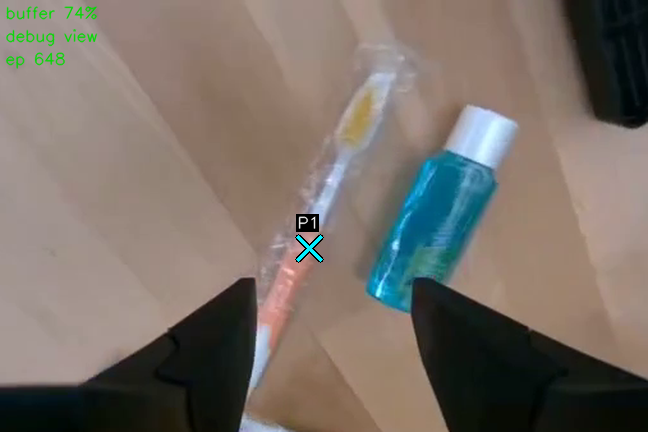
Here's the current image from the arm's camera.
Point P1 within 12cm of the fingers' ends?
yes
